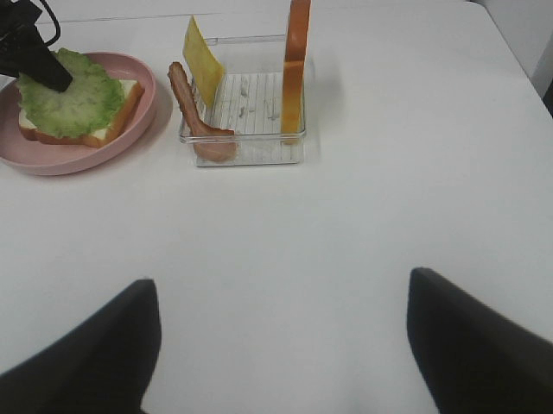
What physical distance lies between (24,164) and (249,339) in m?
0.310

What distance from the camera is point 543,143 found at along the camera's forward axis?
0.470 metres

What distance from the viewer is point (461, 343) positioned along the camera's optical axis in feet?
0.298

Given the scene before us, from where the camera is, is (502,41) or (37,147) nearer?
(37,147)

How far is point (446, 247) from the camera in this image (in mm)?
396

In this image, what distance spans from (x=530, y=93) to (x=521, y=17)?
4.30 inches

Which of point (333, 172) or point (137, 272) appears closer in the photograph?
point (137, 272)

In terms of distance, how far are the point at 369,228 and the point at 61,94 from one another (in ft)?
1.218

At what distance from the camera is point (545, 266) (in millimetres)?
377

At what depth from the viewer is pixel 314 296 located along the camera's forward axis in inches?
14.70

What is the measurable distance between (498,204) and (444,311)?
1.216 ft

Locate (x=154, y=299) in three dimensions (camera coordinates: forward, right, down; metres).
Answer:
(0.116, -0.033, 0.029)

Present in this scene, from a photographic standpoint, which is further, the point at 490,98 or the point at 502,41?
the point at 502,41

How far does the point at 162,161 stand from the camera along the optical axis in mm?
493

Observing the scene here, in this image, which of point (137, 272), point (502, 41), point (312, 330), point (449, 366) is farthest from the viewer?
point (502, 41)

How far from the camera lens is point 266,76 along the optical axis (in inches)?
22.90

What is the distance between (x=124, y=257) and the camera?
413mm

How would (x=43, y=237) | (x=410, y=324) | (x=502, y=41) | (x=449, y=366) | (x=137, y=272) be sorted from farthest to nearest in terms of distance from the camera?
1. (x=502, y=41)
2. (x=43, y=237)
3. (x=137, y=272)
4. (x=410, y=324)
5. (x=449, y=366)

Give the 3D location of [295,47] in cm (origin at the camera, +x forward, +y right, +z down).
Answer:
(41.6, 1.9, -13.8)

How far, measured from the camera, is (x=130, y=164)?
494mm

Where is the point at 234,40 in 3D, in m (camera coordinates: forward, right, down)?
(0.561, -0.054, -0.195)

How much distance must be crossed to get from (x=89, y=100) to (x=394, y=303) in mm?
407

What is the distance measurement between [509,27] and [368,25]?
0.187m
